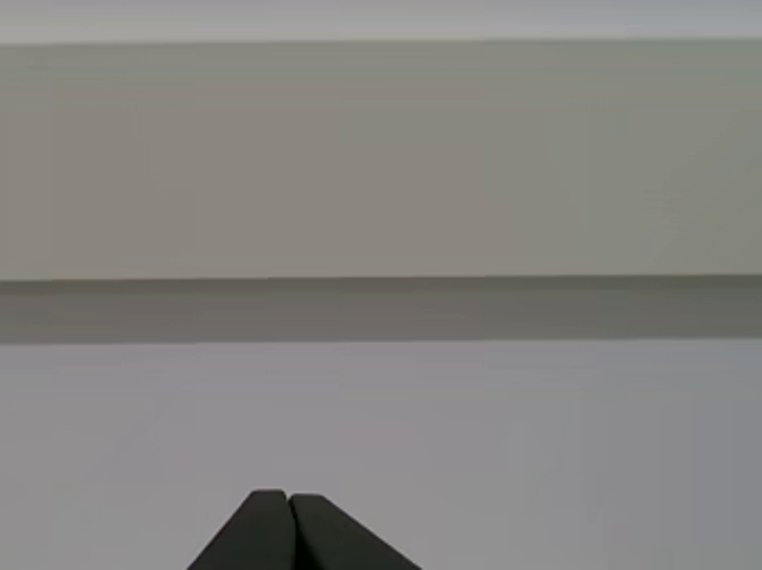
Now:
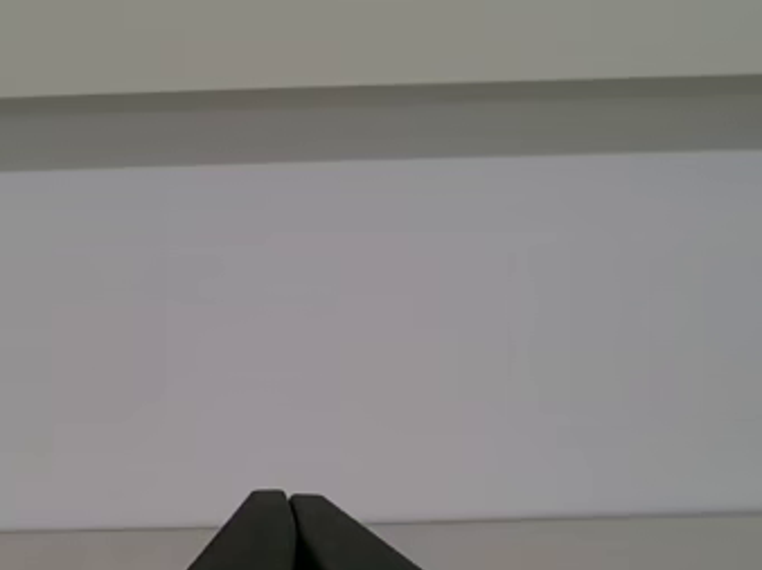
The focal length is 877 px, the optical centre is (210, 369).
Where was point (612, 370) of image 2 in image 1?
[609, 546]
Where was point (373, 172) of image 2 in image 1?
[371, 353]
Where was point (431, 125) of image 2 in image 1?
[430, 309]
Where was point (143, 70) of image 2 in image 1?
[144, 261]
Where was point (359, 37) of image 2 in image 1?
[359, 234]
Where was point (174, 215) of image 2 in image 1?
[172, 390]
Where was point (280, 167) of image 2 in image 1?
[279, 347]
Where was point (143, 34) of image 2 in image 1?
[144, 228]
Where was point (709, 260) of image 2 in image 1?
[705, 442]
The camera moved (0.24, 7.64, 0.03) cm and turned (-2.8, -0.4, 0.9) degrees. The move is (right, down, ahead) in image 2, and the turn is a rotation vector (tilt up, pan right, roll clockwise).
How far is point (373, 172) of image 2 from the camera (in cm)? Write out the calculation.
In image 1: (371, 353)
Lens distortion: small
Without the rotation = (371, 353) rotated by (2.8, 0.4, -0.9) degrees = (377, 307)
Parallax in y = 307 - 172 = 135 px
Pixels from centre = 307 - 369 = -62 px
Depth = (focal length · move down - pixels from centre · move ahead) / parallax = (877 · 7.64 - (-62) · 0.03) / 135 = (6700.28 - (-1.86)) / 135 = 6702.14 / 135 = 49.6 cm
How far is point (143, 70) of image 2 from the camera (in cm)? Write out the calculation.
In image 1: (144, 261)
Lens distortion: small
Without the rotation = (144, 261) rotated by (2.8, 0.4, -0.9) degrees = (148, 218)
Parallax in y = 218 - 70 = 148 px
Pixels from centre = 218 - 369 = -151 px
Depth = (focal length · move down - pixels from centre · move ahead) / parallax = (877 · 7.64 - (-151) · 0.03) / 148 = (6700.28 - (-4.53)) / 148 = 6704.81 / 148 = 45.3 cm
